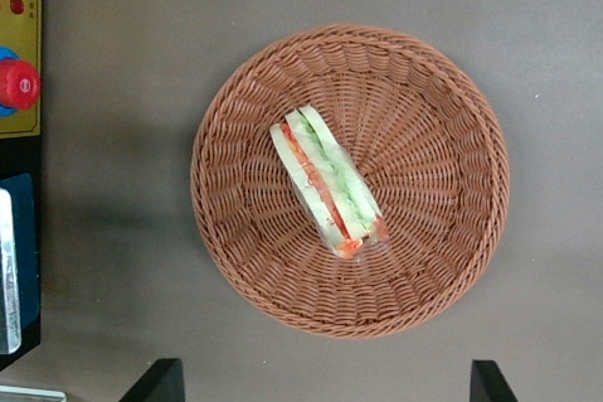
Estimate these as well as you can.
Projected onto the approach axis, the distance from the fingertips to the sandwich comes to 25.2 cm.
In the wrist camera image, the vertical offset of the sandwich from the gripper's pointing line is 3.5 cm up.
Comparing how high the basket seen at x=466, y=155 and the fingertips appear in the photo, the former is higher.
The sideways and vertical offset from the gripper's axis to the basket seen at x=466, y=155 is 10.9 cm to the right and 5.3 cm up.
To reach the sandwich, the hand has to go left.
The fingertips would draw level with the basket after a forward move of 31.8 cm.
